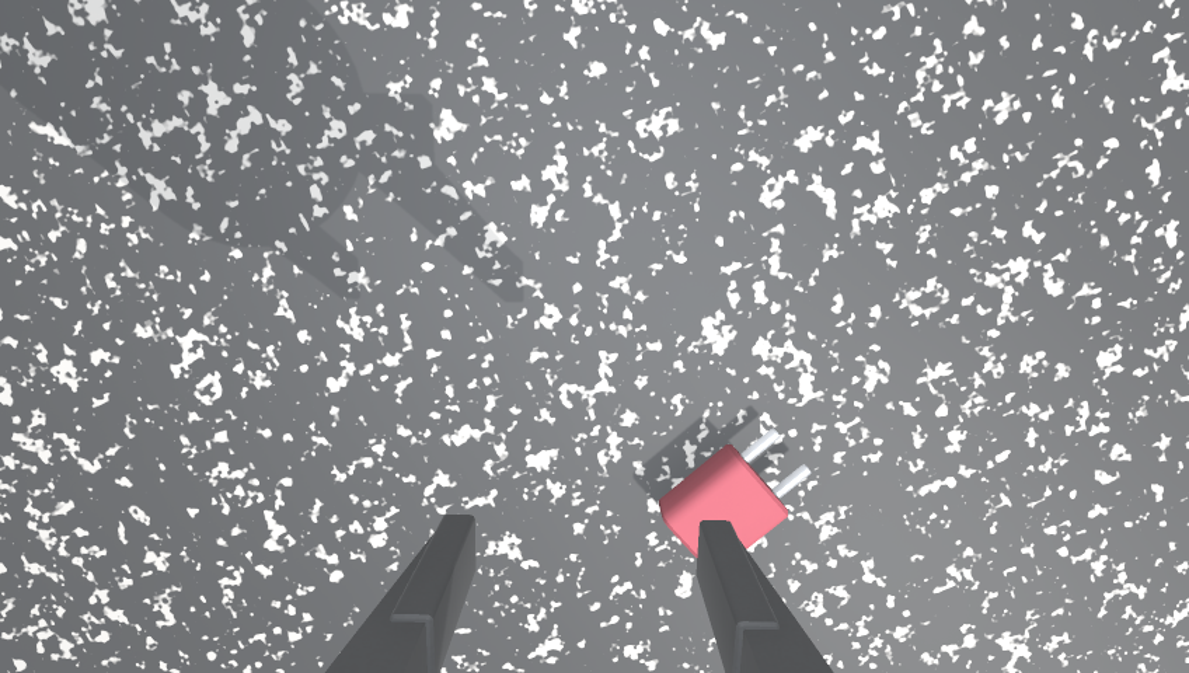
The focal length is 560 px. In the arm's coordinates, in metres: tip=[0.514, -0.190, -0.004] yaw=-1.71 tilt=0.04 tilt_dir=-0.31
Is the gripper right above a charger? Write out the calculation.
Charger: at (728, 495)
Spot straight below the gripper: (588, 423)
Gap right in the image ~ 0.052 m
Gap up in the image ~ -0.019 m
Image right, in the arm's axes = (cos(yaw), sin(yaw)) = (cos(-1.71), sin(-1.71)) = (-0.139, -0.990)
Image up, in the arm's axes = (-sin(yaw), cos(yaw)) = (0.990, -0.139)
Move = gap right * image right + gap up * image up = 0.052 * (-0.139, -0.990) + (-0.019) * (0.990, -0.139) = (-0.026, -0.049) m
Goal = tip + move = (0.514, -0.190) + (-0.026, -0.049) = (0.488, -0.239) m
Distance to move = sqrt((-0.026)**2 + (-0.049)**2) = 0.055 m
Lined up (within 0.02 m)? 0.055 >= 0.02, so no
